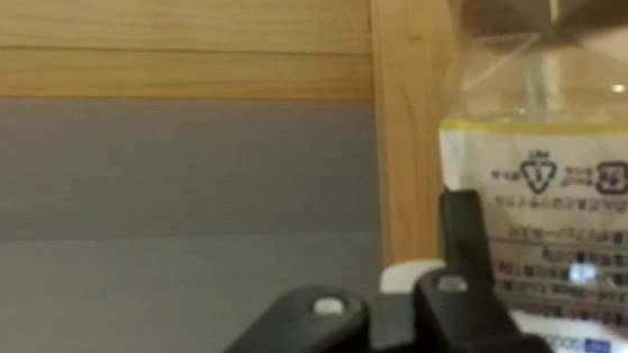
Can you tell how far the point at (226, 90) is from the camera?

Roughly 0.293 m from the viewpoint.

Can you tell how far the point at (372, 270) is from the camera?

Roughly 0.565 m from the viewpoint.

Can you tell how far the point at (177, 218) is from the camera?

Roughly 0.492 m from the viewpoint.

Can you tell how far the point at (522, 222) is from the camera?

Roughly 0.162 m from the viewpoint.

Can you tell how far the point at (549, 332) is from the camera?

Roughly 0.163 m from the viewpoint.

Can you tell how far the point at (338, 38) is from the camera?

Roughly 0.299 m from the viewpoint.

